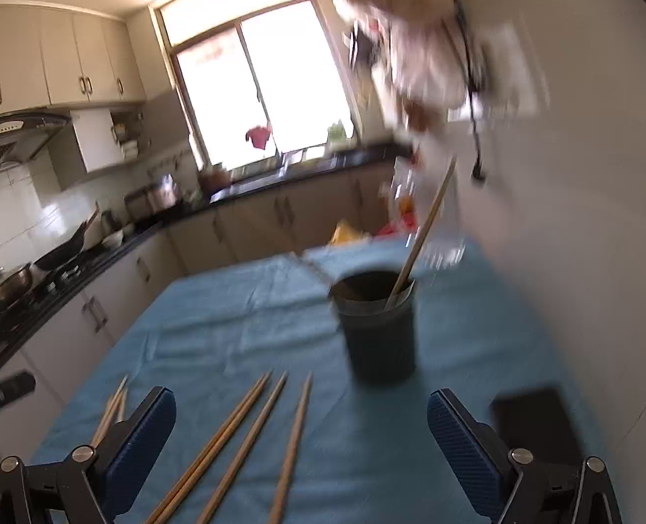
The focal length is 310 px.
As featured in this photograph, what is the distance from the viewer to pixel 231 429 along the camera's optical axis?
0.265 m

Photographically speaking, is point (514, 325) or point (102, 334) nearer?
point (514, 325)

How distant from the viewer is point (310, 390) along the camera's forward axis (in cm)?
30.3

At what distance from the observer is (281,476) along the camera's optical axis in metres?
0.208

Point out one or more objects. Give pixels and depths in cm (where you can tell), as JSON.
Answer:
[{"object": "flat black slab", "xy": [537, 424], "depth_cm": 18.1}, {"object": "dark round cup", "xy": [375, 335], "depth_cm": 25.6}, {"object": "wooden chopstick", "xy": [425, 227]}, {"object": "blue cloth", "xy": [257, 316], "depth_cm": 47.2}]

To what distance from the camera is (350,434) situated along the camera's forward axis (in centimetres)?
24.1

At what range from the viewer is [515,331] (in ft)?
0.988

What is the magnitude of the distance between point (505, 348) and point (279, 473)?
265mm

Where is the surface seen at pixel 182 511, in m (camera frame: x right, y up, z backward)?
(-0.122, -0.217, -0.179)

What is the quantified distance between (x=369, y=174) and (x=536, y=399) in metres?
1.367

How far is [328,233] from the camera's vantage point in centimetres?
159.7

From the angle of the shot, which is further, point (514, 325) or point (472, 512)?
point (514, 325)

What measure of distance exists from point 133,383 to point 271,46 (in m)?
2.190

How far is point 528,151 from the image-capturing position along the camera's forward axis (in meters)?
0.415

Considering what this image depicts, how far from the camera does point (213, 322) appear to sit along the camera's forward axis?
0.488 m

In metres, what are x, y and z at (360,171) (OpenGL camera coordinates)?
(0.186, 0.451, -1.455)

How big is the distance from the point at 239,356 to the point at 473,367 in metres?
0.293

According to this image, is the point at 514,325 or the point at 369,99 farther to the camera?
the point at 369,99
